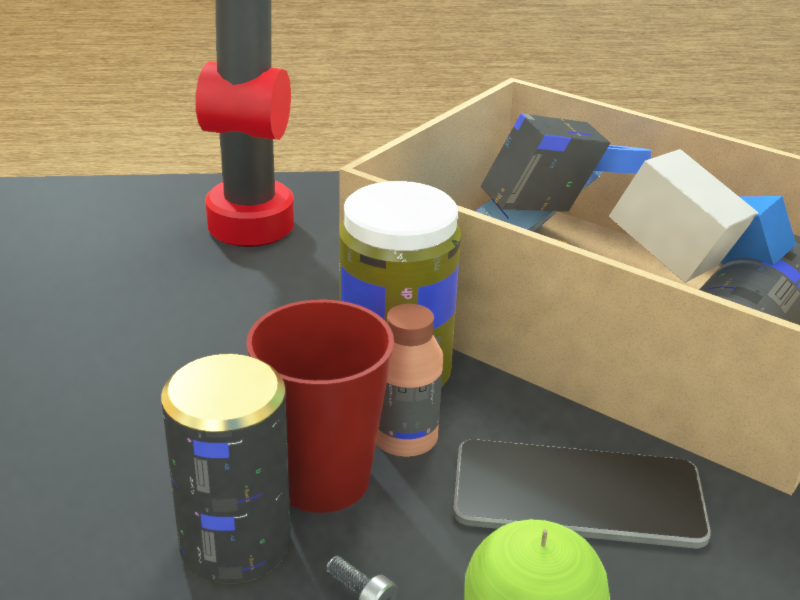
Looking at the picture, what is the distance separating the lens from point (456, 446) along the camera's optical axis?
2.284ft

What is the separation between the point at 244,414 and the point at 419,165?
39.4 cm

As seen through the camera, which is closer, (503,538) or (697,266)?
(503,538)

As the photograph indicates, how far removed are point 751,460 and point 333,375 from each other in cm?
28.2

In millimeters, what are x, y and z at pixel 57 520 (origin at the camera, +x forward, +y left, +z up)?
(626, 211, -136)

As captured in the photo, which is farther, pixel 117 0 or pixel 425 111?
pixel 117 0

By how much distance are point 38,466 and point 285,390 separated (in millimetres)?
203

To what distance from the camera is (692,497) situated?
0.649 meters

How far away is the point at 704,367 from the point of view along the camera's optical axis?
0.664 meters

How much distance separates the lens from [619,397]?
716mm

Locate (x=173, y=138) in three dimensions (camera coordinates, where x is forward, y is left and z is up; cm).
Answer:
(260.0, 58.0, 41.4)

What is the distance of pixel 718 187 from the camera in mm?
743

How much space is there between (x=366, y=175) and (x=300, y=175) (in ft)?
0.925

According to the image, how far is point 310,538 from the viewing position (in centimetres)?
62.0

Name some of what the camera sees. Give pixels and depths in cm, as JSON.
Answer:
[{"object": "cup", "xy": [329, 408], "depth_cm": 58.1}, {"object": "phone", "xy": [582, 492], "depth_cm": 65.0}]

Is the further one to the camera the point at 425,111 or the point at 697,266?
the point at 425,111

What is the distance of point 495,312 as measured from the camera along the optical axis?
0.751 metres

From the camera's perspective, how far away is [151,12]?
347.3 centimetres
